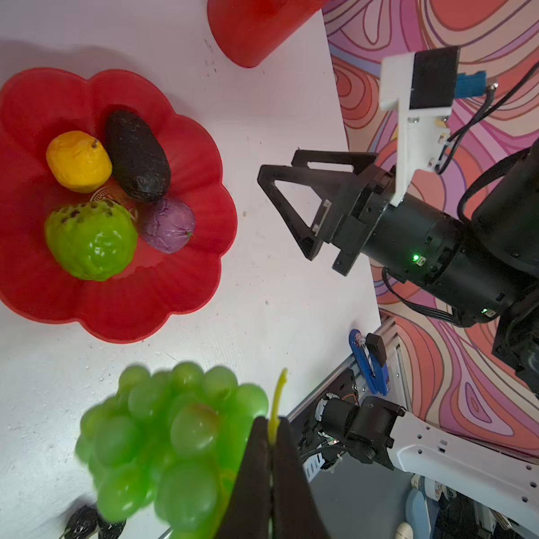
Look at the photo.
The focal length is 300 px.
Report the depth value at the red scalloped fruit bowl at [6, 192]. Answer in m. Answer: 0.264
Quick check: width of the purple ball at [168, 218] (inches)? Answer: 2.2
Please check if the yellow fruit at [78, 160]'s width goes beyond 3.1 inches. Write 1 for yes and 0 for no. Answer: 0
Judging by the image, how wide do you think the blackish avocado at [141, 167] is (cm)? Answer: 5.2
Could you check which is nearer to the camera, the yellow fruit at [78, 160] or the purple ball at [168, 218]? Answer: yellow fruit
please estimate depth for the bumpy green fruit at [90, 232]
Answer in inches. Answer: 10.3
